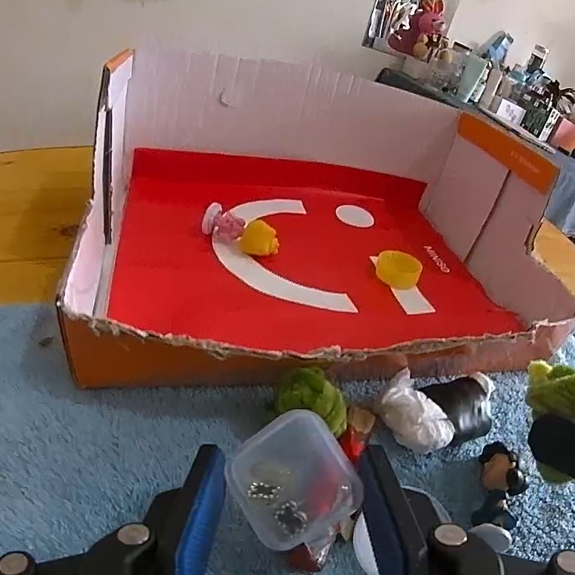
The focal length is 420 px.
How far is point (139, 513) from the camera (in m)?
0.137
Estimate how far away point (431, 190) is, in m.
0.357
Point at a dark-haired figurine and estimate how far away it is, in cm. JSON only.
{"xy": [493, 522], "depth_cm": 15.1}
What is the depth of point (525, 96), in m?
1.067
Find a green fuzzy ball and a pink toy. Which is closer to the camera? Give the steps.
Green fuzzy ball: at (303, 389), depth ≈ 15.3 cm
Pink toy: at (428, 22), depth ≈ 97.7 cm
Comparison: 15.3 < 97.7
Closer: green fuzzy ball
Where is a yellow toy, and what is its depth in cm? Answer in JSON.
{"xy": [257, 238], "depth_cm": 24.8}
